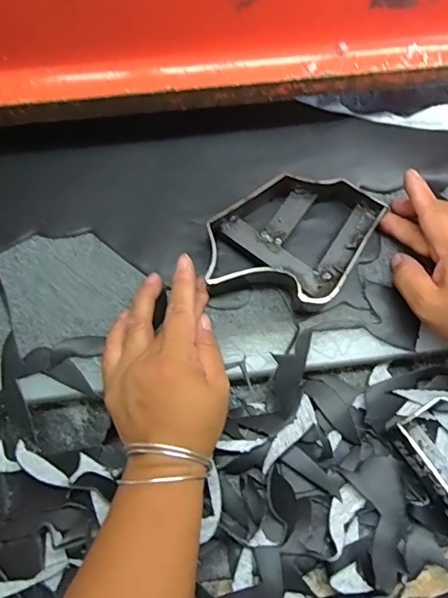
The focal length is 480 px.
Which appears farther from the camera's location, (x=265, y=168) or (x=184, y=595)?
(x=265, y=168)

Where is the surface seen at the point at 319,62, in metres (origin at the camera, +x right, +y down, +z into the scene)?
(0.075, -0.185, 0.377)

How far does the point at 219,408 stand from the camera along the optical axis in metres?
0.34

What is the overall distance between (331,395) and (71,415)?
21.6 centimetres

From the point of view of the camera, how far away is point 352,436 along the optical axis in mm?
389

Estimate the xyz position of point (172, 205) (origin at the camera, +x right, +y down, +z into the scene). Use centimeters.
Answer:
(-4.5, -8.1, 41.2)

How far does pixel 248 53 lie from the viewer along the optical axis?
37.0 centimetres

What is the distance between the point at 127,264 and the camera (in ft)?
1.32

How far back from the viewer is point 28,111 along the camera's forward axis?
0.37 meters

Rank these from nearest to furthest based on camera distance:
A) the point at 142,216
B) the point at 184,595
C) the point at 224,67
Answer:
the point at 184,595
the point at 224,67
the point at 142,216

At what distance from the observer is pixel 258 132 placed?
432 millimetres

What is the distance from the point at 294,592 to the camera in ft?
1.11

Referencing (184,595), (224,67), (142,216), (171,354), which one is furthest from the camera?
(142,216)

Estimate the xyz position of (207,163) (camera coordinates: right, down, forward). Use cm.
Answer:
(-1.5, -11.8, 42.1)

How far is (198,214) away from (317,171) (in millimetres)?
114

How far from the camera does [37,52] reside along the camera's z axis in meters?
0.35

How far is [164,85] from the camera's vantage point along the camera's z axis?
14.57 inches

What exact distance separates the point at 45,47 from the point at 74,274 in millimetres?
170

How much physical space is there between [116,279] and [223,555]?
0.23 m

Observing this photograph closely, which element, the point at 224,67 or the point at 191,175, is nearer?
the point at 224,67

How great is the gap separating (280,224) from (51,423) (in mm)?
250

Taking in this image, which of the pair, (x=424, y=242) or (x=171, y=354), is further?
(x=424, y=242)

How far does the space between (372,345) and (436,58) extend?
234mm
